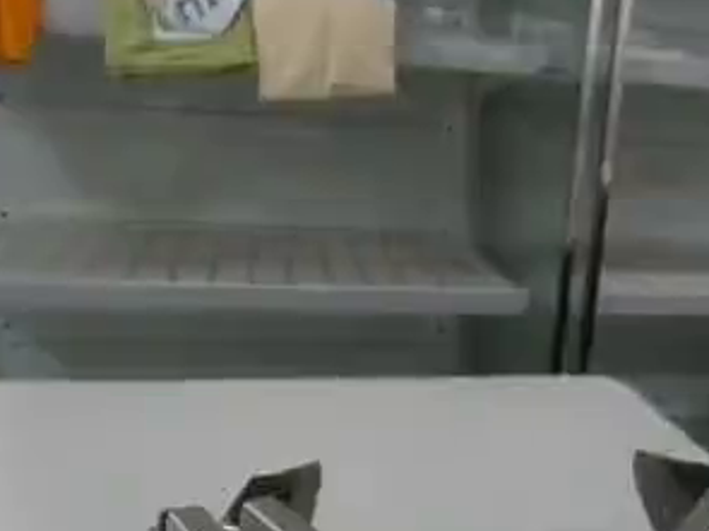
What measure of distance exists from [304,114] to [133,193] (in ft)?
1.126

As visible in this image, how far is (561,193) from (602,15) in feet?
0.828

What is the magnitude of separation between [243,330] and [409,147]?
47.2 cm

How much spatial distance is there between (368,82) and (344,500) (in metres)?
0.779

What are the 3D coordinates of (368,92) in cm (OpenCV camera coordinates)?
(2.4, -24.2, 114.5)

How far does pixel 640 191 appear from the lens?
63.59 inches

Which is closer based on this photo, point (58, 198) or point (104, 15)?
point (104, 15)

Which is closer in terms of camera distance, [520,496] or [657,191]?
[520,496]

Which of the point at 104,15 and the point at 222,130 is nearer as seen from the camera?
the point at 104,15

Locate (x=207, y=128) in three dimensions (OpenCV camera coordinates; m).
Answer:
(-0.259, -0.247, 1.514)

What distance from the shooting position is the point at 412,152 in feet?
5.087

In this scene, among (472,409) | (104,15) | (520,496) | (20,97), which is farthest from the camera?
(20,97)

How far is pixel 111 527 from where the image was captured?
43.9 centimetres

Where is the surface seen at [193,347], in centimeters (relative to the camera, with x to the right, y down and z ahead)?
(-29.9, 15.7, 156.3)

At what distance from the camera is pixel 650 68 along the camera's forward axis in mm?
1151

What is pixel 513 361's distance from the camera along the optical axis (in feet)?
4.414

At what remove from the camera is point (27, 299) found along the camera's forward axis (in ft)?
3.765

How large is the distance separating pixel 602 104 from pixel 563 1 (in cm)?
18.6

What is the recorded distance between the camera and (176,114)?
1505 millimetres

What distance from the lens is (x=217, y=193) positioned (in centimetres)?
154.3

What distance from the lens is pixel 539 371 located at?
1201 mm

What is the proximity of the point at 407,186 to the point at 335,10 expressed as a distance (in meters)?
0.496

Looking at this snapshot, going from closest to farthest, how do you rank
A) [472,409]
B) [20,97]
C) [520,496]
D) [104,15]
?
[520,496]
[472,409]
[104,15]
[20,97]
